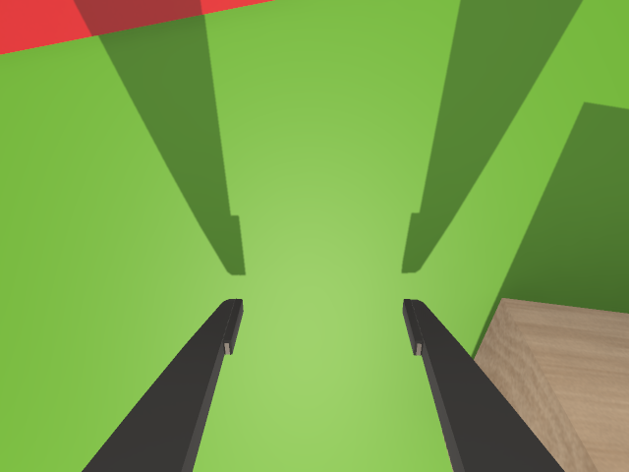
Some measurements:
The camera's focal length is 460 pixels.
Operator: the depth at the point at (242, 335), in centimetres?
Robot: ~13.0 centimetres
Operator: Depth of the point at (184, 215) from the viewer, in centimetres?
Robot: ~11.0 centimetres
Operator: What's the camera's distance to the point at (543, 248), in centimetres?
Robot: ~11.4 centimetres
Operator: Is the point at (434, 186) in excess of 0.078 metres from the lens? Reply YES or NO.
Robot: YES
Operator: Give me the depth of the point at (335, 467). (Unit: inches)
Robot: ~6.3 inches
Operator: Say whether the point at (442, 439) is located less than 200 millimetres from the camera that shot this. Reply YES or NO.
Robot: YES
